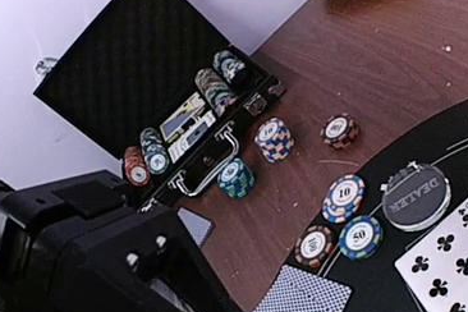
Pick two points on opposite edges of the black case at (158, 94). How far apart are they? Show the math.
Actual span ≈ 29.6 cm
Endpoints: (107, 152), (216, 30)
Apparent span = √((216 − 107)² + (152 − 30)²) = 164 px
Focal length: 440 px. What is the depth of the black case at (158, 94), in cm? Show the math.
Depth = focal length × actual span ÷ apparent span = 440 × 29.6 ÷ 164 = 79.4 cm
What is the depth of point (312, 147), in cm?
47.4
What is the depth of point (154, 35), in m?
0.702
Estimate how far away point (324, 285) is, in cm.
35.9
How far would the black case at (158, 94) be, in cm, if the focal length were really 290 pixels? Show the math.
Depth = focal length × actual span ÷ apparent span = 290 × 29.6 ÷ 164 = 52.3 cm
